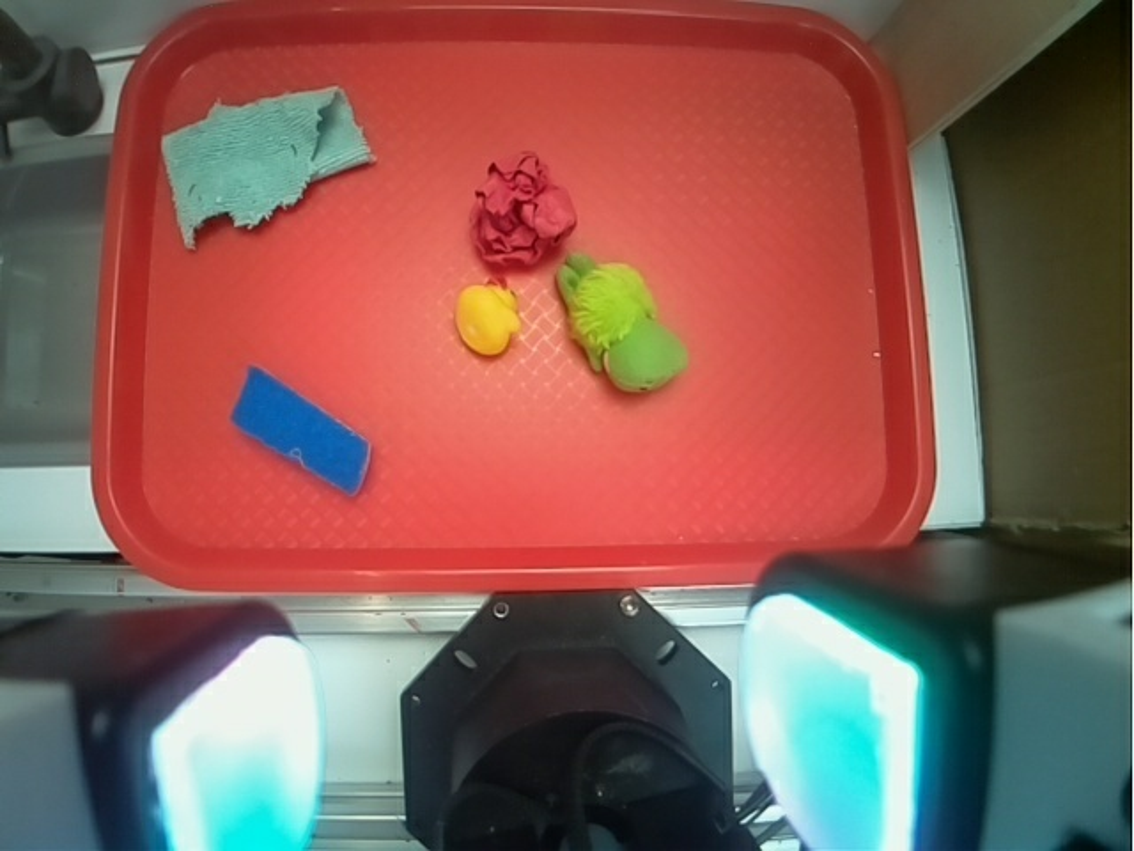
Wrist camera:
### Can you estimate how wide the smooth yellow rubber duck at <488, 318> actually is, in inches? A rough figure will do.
1 inch

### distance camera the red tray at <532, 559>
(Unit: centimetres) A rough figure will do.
28 centimetres

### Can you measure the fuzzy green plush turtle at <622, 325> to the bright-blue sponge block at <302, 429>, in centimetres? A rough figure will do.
15 centimetres

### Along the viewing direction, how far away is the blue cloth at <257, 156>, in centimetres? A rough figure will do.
28 centimetres

